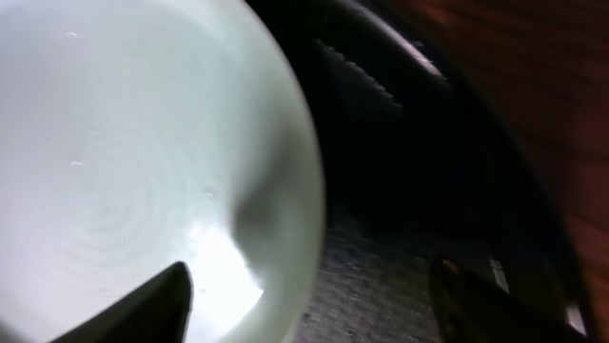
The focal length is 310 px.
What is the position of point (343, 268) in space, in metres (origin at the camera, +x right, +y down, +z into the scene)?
(0.016, 0.038, 0.121)

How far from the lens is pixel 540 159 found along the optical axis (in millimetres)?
109

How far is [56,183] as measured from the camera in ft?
0.428

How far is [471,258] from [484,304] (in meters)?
0.051

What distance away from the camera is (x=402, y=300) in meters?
0.117

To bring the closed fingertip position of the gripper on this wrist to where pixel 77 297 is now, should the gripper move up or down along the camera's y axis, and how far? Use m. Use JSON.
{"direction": "down", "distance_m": 0.021}

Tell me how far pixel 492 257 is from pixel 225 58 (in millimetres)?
123

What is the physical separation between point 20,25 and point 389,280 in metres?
0.176

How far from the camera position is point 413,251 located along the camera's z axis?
116 millimetres

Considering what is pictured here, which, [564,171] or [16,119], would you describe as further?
[16,119]

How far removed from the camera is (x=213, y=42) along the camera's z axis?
115 mm

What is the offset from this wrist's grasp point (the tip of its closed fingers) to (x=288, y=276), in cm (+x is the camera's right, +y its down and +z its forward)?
(-0.5, 0.7, 2.7)

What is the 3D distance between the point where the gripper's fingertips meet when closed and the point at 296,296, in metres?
0.032

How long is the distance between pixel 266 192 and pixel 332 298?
50 mm

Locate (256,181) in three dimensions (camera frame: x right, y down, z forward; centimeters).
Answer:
(-1.7, 0.4, 11.9)

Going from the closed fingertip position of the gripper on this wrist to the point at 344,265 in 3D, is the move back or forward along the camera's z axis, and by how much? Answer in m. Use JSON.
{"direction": "forward", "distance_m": 0.026}

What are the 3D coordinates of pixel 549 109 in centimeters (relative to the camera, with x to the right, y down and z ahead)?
(8.7, -2.1, 10.7)

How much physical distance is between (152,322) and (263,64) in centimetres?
8.9

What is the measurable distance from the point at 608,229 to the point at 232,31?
5.99 inches

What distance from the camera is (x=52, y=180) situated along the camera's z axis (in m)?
0.130

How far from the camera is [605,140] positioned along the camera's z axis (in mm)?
106

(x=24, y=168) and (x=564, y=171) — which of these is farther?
(x=24, y=168)

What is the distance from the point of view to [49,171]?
0.427ft

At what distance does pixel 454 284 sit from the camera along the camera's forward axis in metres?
0.079
